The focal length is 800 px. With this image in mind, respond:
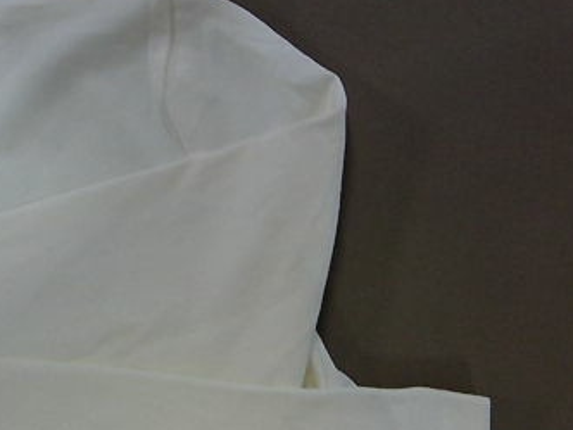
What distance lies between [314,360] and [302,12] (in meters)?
0.151

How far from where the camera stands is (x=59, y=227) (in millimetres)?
369

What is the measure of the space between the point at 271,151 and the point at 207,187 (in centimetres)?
3.4

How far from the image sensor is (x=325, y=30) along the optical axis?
0.344 meters

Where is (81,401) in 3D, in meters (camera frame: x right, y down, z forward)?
(-0.095, 0.087, 0.373)

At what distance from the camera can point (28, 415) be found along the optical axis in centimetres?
37.8

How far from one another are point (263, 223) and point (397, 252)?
0.059 meters

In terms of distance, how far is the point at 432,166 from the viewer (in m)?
0.340

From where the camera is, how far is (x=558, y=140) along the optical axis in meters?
0.330

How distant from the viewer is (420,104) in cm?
33.9

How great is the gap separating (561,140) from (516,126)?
18mm

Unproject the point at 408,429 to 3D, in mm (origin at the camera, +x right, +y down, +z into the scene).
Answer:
(50, 89, 349)

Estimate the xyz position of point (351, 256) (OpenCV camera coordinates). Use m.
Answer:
(0.027, 0.017, 0.350)

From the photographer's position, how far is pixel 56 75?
36.1 centimetres

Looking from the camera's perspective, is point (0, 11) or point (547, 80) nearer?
point (547, 80)

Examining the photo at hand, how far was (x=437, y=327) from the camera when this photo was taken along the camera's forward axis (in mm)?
345

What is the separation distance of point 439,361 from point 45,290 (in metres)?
0.180

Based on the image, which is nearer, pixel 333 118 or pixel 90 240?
pixel 333 118

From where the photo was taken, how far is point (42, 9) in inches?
14.19

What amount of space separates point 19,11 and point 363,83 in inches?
6.50
